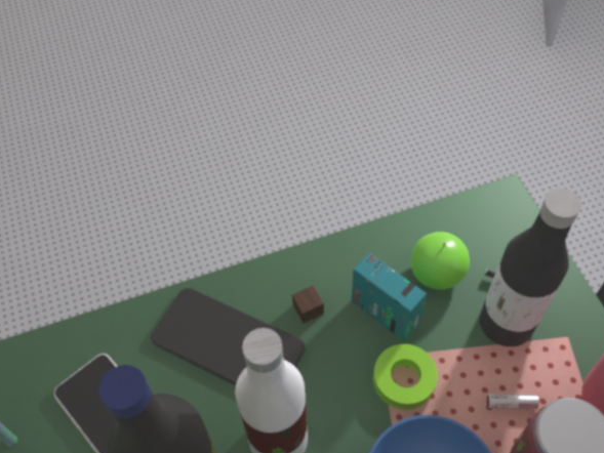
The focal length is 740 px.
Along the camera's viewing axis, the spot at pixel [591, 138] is 1874 millimeters out.
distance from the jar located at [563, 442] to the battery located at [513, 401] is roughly 119 millimeters
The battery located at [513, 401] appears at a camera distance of 758 millimeters.
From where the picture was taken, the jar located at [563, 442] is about 640 millimeters away.
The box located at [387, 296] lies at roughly 766 millimeters from the camera.
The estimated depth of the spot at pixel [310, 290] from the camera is 820 millimeters.
